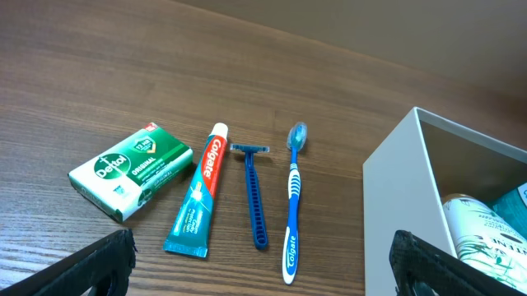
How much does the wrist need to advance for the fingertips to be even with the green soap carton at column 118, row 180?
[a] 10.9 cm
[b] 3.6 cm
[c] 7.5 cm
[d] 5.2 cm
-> a
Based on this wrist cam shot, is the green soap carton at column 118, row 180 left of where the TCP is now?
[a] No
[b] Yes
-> b
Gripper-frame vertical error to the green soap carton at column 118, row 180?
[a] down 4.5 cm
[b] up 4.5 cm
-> a
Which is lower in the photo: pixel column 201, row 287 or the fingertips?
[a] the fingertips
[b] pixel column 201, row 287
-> b
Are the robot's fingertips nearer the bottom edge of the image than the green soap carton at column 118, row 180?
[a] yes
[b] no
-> a
